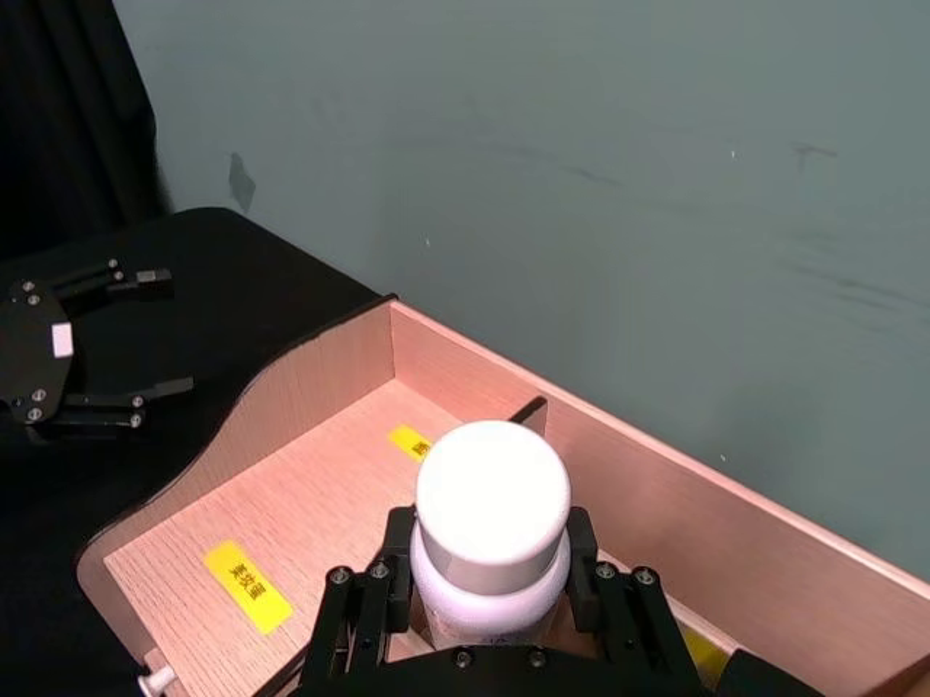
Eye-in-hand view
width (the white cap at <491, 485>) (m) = 0.032
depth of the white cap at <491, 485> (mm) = 124
